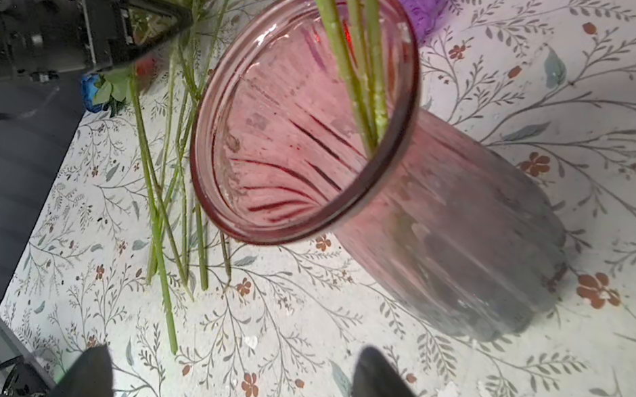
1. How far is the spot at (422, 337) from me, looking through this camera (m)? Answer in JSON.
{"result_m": 0.338}
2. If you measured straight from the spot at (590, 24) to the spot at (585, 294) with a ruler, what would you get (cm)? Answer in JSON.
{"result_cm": 16.8}
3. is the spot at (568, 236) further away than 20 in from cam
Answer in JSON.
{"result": false}
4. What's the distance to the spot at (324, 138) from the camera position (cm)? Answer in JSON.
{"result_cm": 22.3}
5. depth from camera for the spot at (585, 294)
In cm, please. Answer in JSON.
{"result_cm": 29.9}
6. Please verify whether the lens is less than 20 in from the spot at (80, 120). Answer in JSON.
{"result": false}
